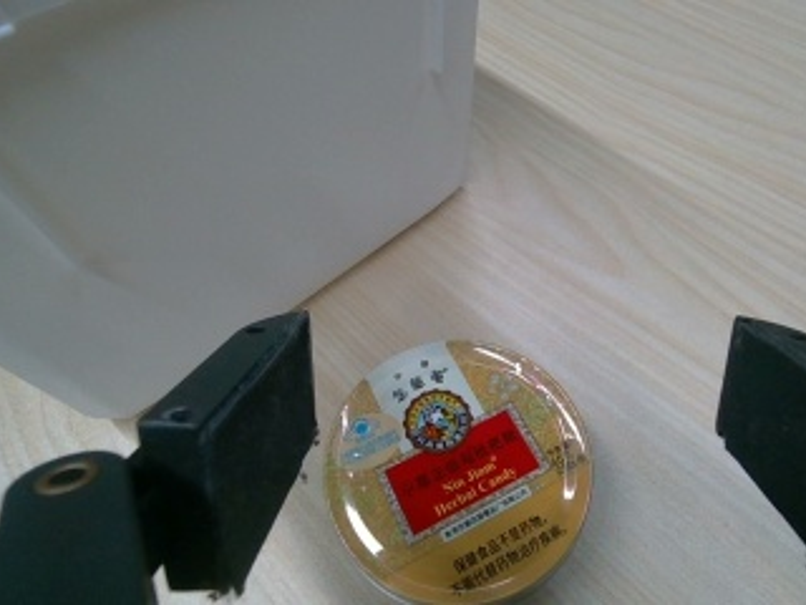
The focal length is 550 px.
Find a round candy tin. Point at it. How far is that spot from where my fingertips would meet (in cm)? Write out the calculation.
Where the fingertips would meet: pixel (505, 334), depth: about 11.2 cm
Round candy tin: pixel (462, 467), depth: about 14.0 cm
Forward = object depth - fingertip depth = 14.0 - 11.2 = 2.8 cm
Right of the fingertips: about -0.9 cm
Down from the fingertips: about 3.6 cm
Total distance = sqrt(forward^2 + right^2 + down^2) = sqrt(2.8^2 + (-0.9)^2 + 3.6^2) = 4.6 cm
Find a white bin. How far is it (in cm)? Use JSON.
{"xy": [190, 147], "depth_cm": 12.1}
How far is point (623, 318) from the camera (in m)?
0.19
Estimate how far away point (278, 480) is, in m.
0.08
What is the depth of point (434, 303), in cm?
19.7
